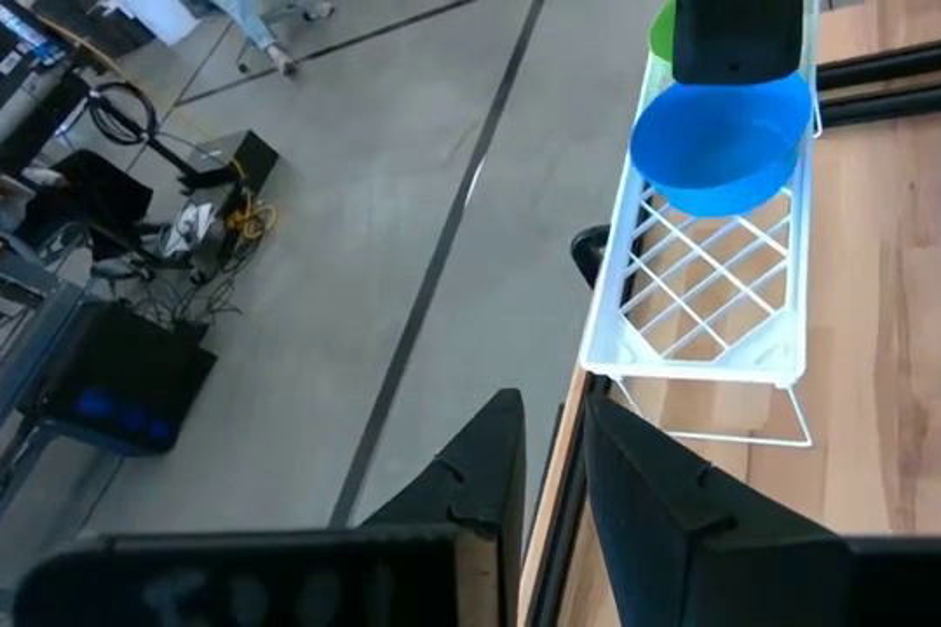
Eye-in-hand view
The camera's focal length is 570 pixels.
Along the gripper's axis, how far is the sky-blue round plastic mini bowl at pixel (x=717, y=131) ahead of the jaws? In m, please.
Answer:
Roughly 0.340 meters
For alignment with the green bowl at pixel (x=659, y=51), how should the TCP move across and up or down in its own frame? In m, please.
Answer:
0.113 meters to the right and 0.105 meters up
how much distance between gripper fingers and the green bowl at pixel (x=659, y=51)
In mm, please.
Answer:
Roughly 439 millimeters
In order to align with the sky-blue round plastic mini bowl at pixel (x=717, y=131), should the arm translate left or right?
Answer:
Right
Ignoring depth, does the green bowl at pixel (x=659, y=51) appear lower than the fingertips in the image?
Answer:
No
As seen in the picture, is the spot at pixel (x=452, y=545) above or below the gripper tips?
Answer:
Below
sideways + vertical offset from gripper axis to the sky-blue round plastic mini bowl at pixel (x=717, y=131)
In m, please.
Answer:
0.143 meters to the right and 0.044 meters up
